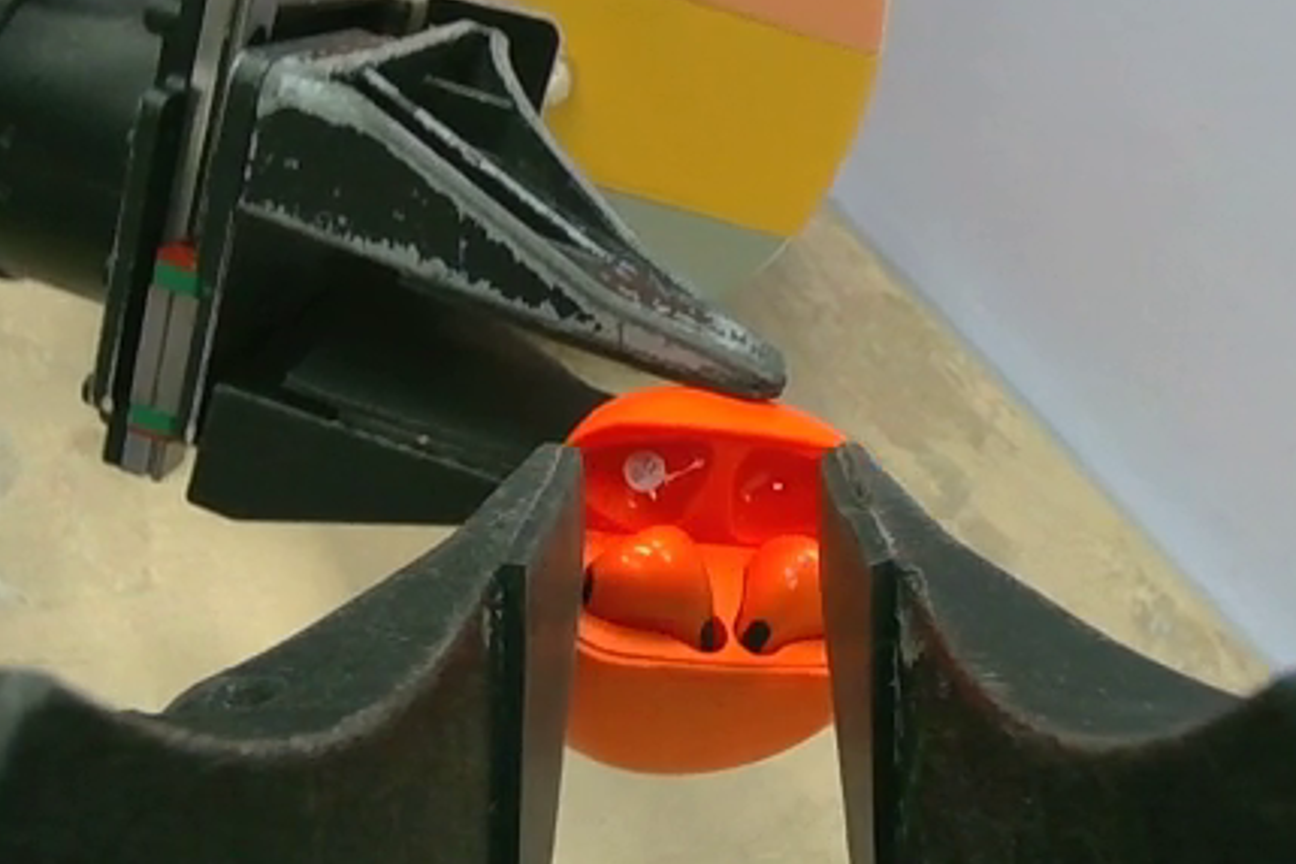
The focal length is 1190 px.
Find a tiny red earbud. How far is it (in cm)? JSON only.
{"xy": [644, 581], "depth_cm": 15.3}
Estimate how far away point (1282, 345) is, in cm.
53.0
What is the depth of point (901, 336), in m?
0.616
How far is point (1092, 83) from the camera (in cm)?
59.0
